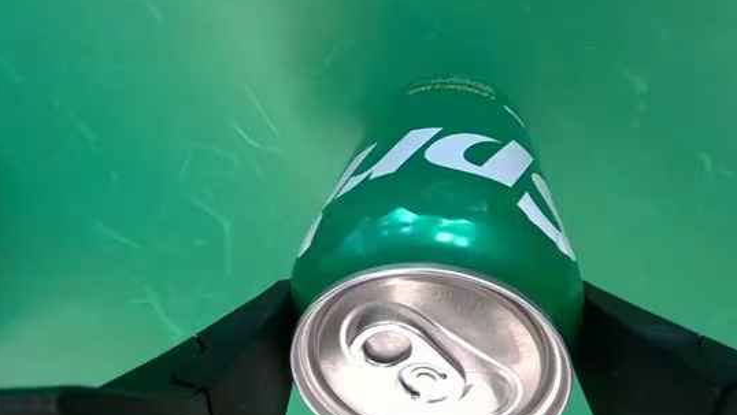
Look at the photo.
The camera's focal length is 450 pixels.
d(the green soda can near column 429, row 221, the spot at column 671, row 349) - 0.044 metres
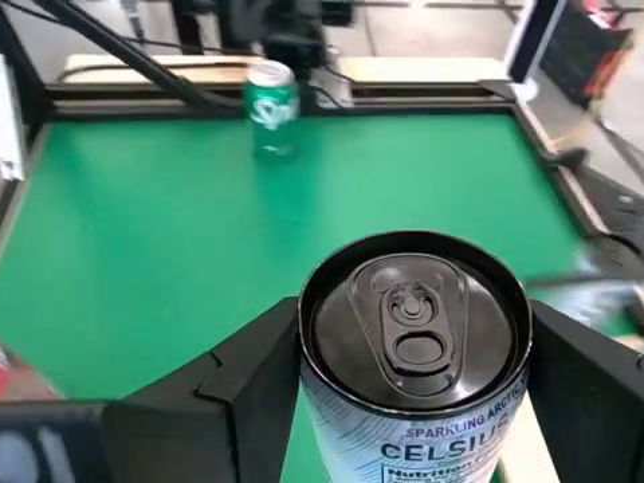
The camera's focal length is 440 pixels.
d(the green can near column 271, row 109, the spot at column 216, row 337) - 0.280 metres
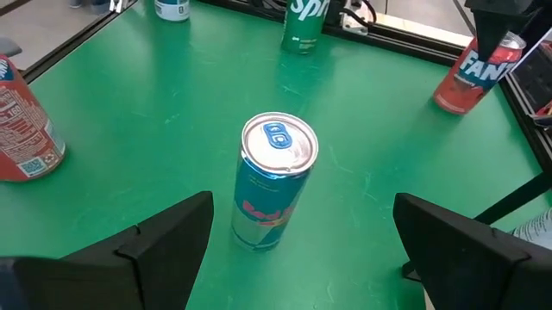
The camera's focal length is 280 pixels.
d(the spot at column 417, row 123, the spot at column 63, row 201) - 0.467 metres
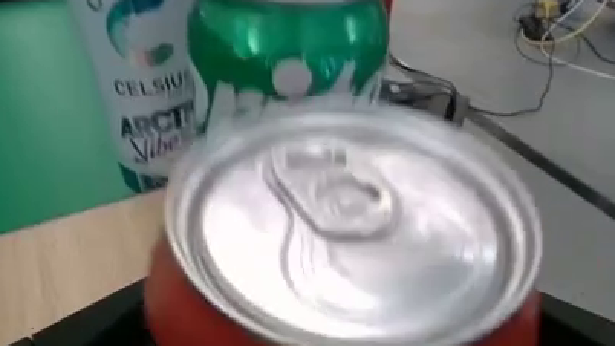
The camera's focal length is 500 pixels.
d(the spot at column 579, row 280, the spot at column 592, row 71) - 1.385 metres
